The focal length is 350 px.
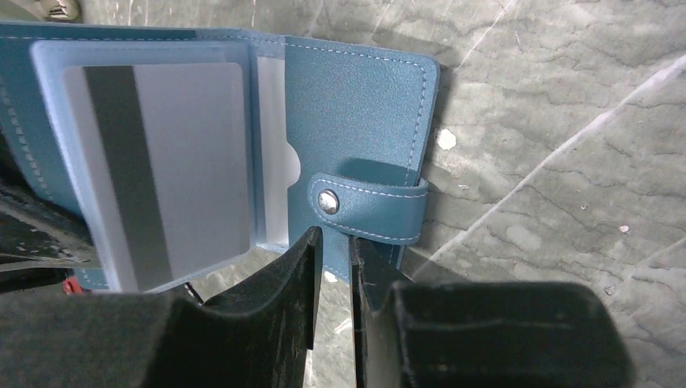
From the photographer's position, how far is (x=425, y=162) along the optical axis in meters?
0.13

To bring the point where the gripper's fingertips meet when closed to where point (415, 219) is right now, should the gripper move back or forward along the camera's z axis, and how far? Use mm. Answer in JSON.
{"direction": "back", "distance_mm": 26}

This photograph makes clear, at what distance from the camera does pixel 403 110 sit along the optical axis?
0.388ft

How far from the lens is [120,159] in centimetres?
11.5

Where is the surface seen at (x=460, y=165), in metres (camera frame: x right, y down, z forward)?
(0.037, -0.009, 0.117)

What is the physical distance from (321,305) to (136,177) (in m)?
0.11

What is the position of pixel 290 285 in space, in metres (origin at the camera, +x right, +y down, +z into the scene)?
(-0.014, 0.023, 0.085)

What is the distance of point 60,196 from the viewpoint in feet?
0.39

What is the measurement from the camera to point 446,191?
0.12m

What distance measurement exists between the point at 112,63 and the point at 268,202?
0.08 m

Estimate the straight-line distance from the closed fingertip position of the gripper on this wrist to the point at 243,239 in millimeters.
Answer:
44

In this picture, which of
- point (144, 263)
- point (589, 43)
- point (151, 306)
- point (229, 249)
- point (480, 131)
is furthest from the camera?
point (229, 249)

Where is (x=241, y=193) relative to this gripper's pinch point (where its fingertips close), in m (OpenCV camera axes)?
(-0.041, -0.018, 0.003)

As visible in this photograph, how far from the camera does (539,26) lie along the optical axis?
3.66 inches

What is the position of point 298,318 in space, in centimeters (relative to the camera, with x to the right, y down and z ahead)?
(-1.3, 3.1, 8.6)

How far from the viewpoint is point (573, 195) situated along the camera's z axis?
97 millimetres

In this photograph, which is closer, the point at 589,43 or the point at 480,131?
the point at 589,43

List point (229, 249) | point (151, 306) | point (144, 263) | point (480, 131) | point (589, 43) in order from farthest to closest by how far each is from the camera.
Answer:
point (229, 249) > point (144, 263) > point (480, 131) > point (589, 43) > point (151, 306)

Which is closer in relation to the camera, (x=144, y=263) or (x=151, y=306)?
(x=151, y=306)

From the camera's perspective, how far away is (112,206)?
118mm

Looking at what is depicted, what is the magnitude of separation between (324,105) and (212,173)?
0.05 metres

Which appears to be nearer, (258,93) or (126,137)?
(126,137)

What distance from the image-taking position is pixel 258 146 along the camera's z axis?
0.15 m

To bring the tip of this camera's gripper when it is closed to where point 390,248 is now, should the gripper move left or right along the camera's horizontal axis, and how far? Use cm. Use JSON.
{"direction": "right", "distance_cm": 2.1}

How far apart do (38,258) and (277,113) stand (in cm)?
10.3

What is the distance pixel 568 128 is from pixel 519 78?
19mm
